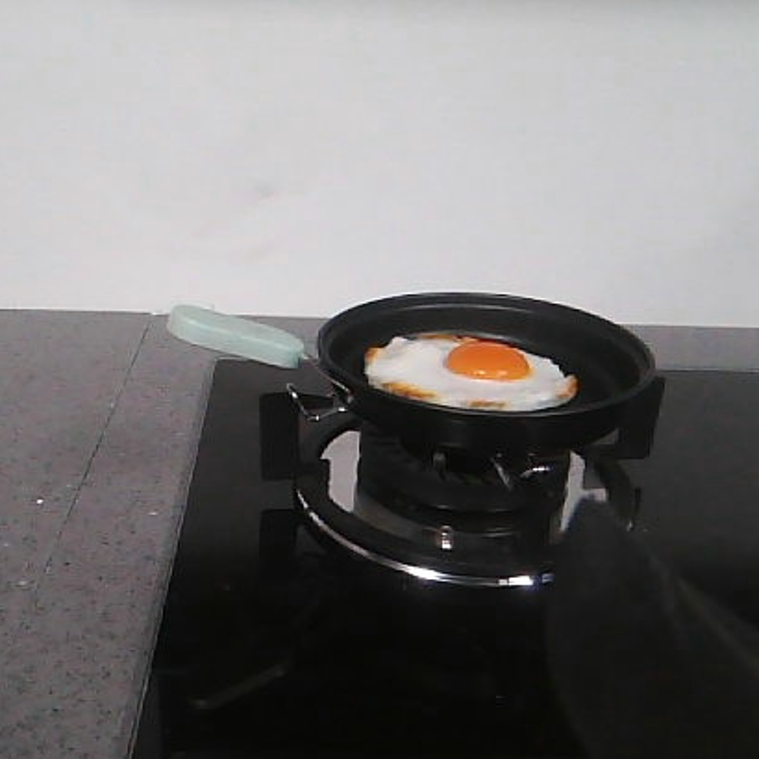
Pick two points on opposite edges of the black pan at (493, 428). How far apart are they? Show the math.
Actual size ≈ 15.8 cm
Opposite edges: (324, 373), (654, 373)
Size in pixels = 654 - 324 = 330 px
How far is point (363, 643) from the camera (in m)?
0.386
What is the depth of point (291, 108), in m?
0.669
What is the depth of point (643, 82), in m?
0.659
